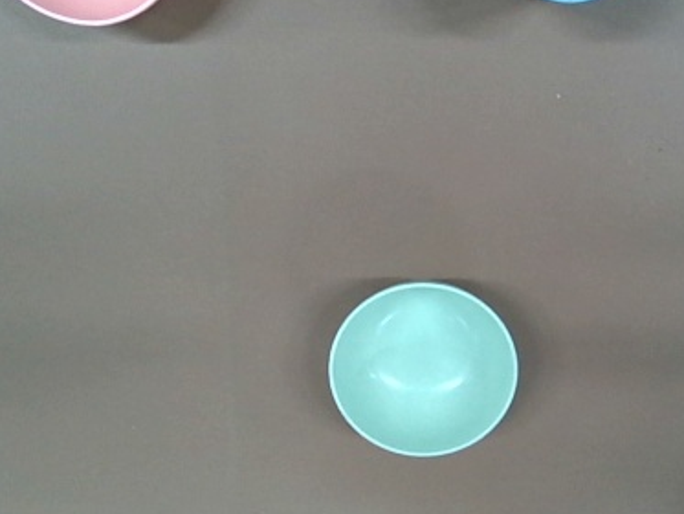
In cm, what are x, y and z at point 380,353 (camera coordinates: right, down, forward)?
(3.1, 7.5, 54.9)

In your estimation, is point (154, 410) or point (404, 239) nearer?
point (404, 239)

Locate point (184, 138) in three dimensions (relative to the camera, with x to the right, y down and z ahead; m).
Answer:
(-0.113, -0.086, 0.538)

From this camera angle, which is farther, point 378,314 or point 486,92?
point 378,314

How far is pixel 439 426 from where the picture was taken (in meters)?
0.53

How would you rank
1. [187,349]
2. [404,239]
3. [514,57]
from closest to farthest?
1. [514,57]
2. [404,239]
3. [187,349]

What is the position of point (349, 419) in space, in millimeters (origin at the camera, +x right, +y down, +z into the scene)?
(6, 119, 520)

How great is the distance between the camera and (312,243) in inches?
21.58

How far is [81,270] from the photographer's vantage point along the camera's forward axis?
1.886ft

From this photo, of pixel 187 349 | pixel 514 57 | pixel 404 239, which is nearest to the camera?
pixel 514 57

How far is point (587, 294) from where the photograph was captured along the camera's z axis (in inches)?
20.96

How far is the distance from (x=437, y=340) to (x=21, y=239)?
1.075 ft

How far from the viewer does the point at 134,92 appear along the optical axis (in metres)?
0.54

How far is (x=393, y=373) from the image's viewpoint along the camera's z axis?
552 millimetres

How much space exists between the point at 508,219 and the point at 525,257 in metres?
0.03

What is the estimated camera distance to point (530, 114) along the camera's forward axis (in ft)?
1.65

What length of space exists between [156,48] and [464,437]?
357 mm

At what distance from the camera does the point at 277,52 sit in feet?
1.69

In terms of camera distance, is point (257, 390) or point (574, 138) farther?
point (257, 390)

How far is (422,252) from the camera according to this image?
54.0 centimetres

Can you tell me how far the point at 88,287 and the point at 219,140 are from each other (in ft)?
0.52

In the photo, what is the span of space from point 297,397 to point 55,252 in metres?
0.22

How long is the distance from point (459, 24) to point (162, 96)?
0.22 metres
